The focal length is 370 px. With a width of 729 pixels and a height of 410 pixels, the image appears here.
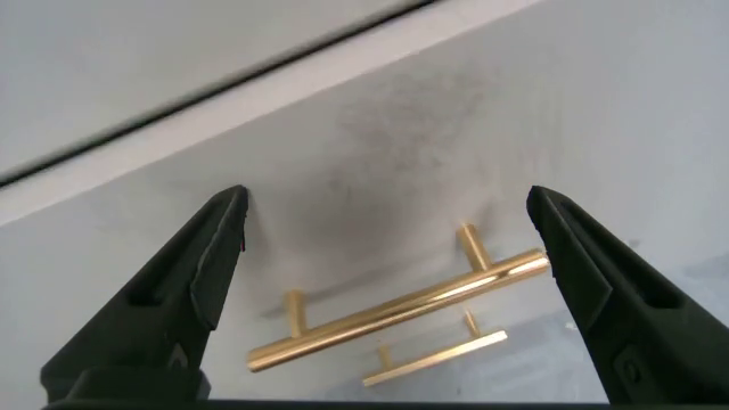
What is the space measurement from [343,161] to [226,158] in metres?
0.043

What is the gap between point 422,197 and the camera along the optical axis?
0.171m

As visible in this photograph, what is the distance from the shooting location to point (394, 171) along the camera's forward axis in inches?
6.15

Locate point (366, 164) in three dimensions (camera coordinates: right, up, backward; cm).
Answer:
(0.1, 1.6, -15.0)

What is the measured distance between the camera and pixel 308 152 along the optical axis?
139 millimetres

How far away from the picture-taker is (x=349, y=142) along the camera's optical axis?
0.460ft

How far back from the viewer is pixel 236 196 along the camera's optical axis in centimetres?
12.9

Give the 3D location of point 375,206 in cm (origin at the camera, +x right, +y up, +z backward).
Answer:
(0.6, -0.1, -16.8)

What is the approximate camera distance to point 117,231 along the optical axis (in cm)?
13.9

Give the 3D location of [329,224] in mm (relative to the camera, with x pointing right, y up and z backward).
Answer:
(-15, -10, -170)

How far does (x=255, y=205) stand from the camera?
0.491ft

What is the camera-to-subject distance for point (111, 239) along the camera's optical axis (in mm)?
141

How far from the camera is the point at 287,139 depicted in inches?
5.21
